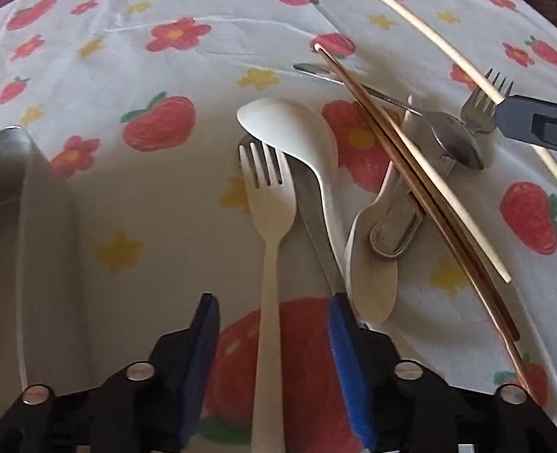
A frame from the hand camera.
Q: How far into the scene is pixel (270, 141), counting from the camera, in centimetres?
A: 16.7 cm.
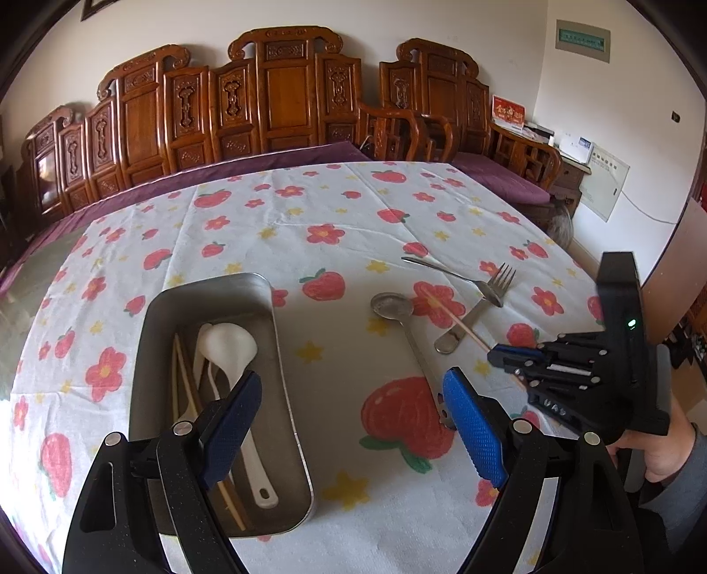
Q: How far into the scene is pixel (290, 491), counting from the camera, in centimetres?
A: 15.9 cm.
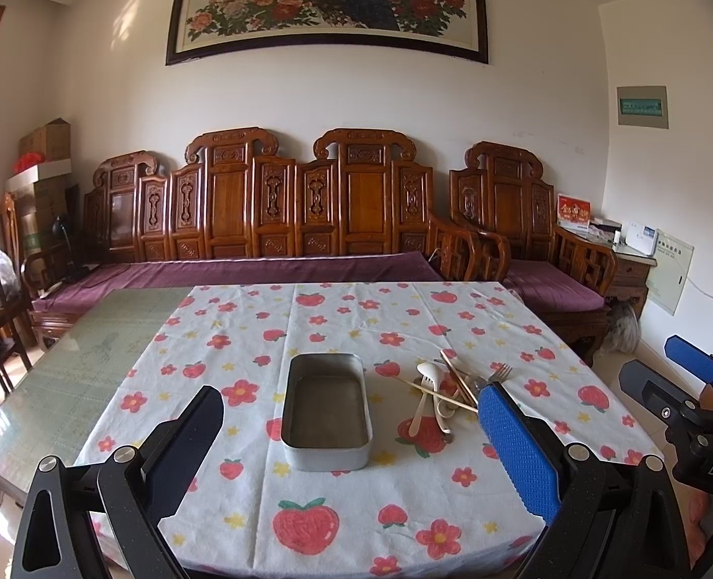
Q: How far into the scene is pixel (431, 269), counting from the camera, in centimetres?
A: 139.0 cm.
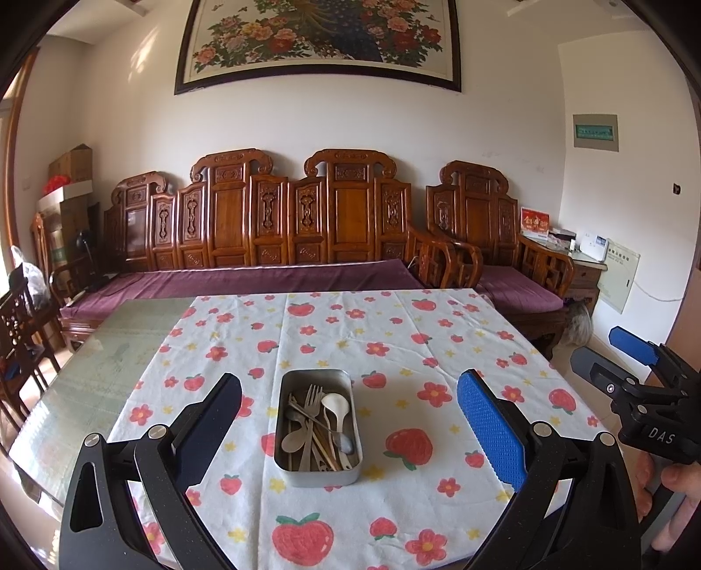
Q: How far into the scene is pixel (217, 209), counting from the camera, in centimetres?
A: 137.3 cm.
